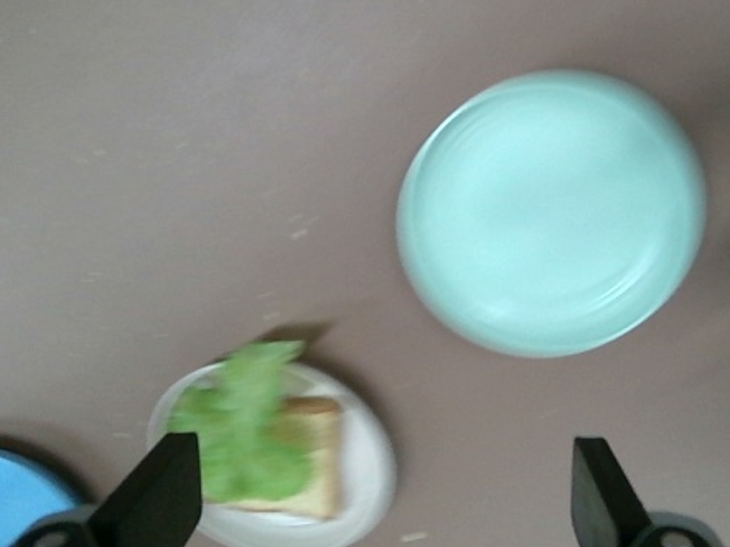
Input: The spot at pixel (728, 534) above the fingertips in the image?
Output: no
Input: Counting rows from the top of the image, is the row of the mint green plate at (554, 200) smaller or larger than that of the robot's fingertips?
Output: smaller
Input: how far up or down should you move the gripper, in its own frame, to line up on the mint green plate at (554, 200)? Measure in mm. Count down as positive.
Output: -39
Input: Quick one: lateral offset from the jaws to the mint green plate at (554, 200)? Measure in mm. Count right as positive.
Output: 97
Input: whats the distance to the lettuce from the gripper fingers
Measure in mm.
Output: 413
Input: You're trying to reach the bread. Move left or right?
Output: left
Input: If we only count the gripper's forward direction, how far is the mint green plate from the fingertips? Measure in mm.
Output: 291
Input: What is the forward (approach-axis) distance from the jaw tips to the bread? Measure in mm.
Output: 336
